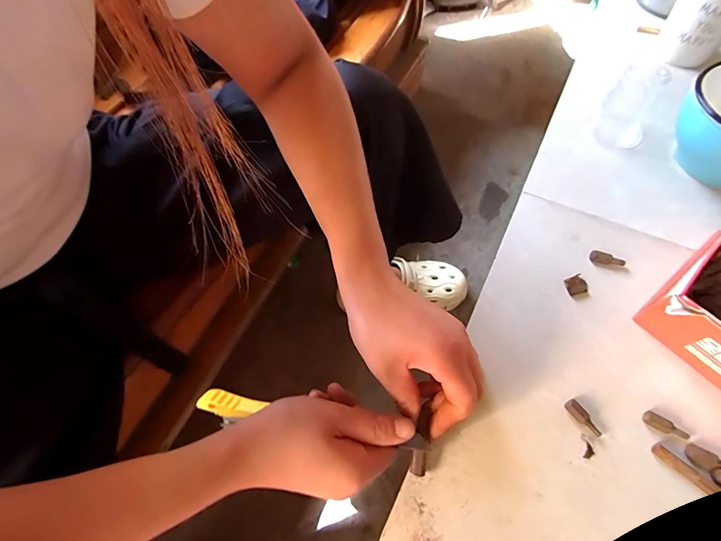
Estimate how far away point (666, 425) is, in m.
0.276
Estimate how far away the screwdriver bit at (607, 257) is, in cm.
35.1
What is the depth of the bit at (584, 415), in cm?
28.4
